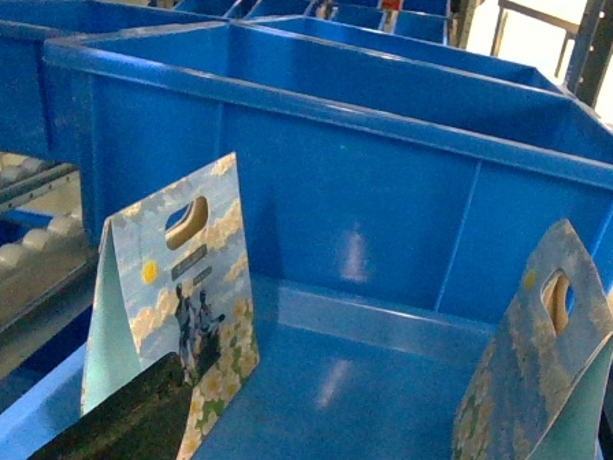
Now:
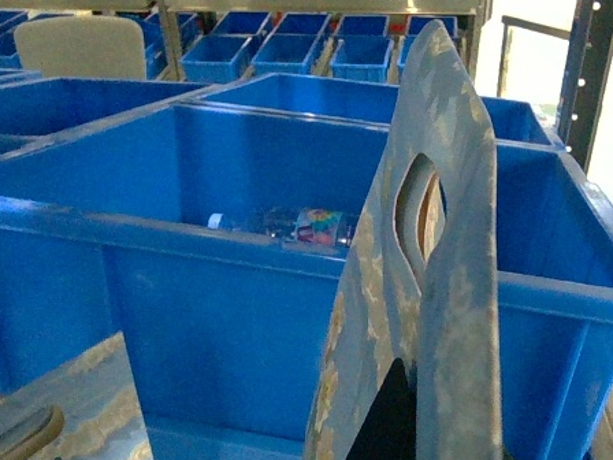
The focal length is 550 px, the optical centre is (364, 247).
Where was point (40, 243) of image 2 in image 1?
[163, 98]
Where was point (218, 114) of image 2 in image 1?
[269, 35]
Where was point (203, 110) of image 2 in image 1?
[256, 30]
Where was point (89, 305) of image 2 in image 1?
[196, 161]
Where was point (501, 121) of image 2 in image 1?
[510, 78]
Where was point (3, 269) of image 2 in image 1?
[121, 122]
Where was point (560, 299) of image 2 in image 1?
[601, 172]
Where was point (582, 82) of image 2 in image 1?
[591, 45]
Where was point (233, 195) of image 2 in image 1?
hidden
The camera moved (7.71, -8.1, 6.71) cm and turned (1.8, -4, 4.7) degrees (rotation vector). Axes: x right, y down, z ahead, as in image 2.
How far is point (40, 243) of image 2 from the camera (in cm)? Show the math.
Match in image 1: (163, 98)
Lens distortion: small
With the camera's turn undone = (163, 98) rotated by (-1.8, 4, -4.7) degrees = (196, 134)
Disparity in x = 196 − 40 = 156 px
Pixels from centre = 196 − 364 = -168 px
Depth = (focal length × move right − pixels from centre × move ahead) / disparity = (550 × 7.71 − (-168) × 6.71) / 156 = (4240.5 − (-1127.28)) / 156 = 5367.78 / 156 = 34.4 cm
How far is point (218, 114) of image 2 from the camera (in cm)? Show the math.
Match in image 1: (269, 35)
Lens distortion: small
With the camera's turn undone = (269, 35) rotated by (-1.8, 4, -4.7) degrees = (293, 63)
Disparity in x = 293 − 218 = 75 px
Pixels from centre = 293 − 364 = -71 px
Depth = (focal length × move right − pixels from centre × move ahead) / disparity = (550 × 7.71 − (-71) × 6.71) / 75 = (4240.5 − (-476.41)) / 75 = 4716.91 / 75 = 62.9 cm
